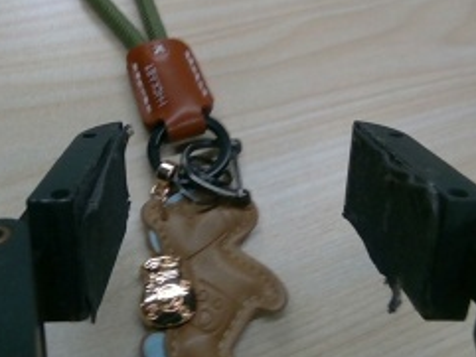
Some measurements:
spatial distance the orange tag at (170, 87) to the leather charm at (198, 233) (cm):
5.0
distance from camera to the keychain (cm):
11.7
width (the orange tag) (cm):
2.4
